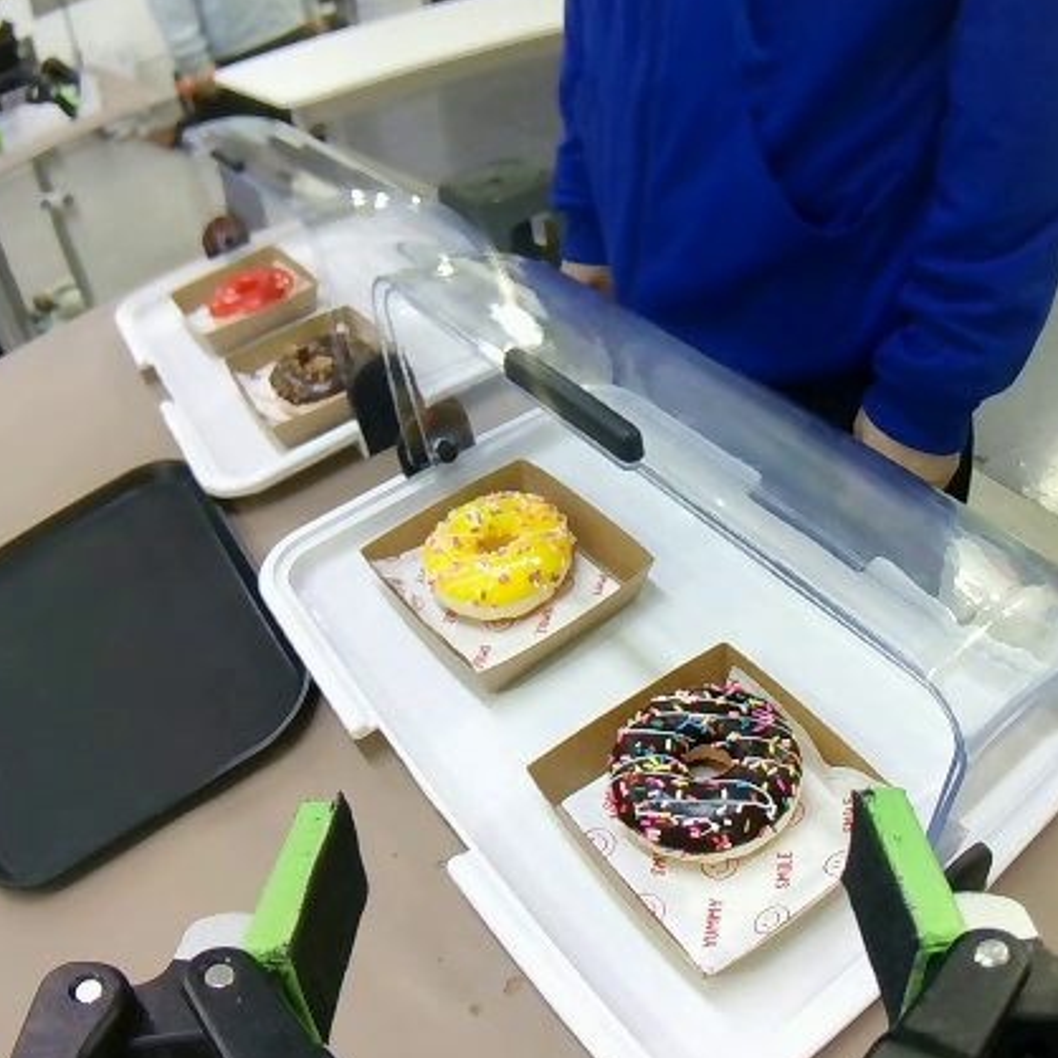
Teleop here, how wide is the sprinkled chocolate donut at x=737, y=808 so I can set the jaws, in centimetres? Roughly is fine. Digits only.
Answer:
9
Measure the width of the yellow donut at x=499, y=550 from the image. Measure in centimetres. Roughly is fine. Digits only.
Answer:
9
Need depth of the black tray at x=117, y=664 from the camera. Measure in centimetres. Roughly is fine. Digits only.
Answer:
54
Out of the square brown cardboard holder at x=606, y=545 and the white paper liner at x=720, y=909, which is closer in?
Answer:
white paper liner
